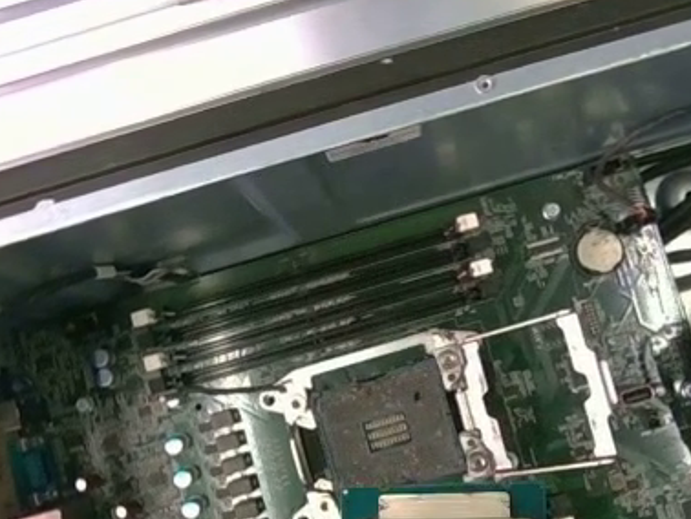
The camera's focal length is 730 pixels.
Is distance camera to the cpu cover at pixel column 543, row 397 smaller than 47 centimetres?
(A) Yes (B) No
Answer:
A
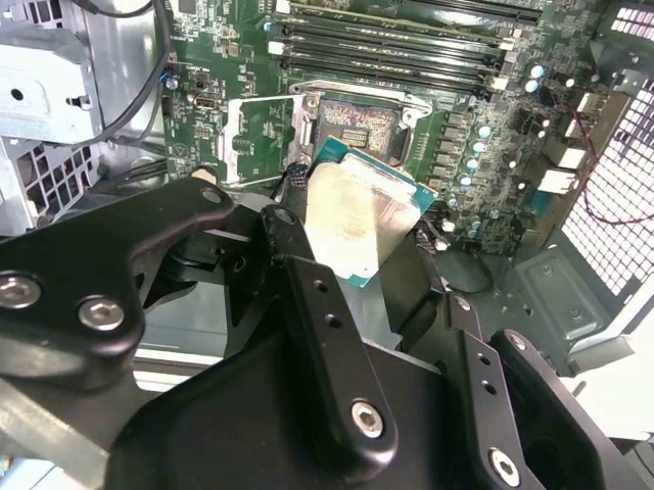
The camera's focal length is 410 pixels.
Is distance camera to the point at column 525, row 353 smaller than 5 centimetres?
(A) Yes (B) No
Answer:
B
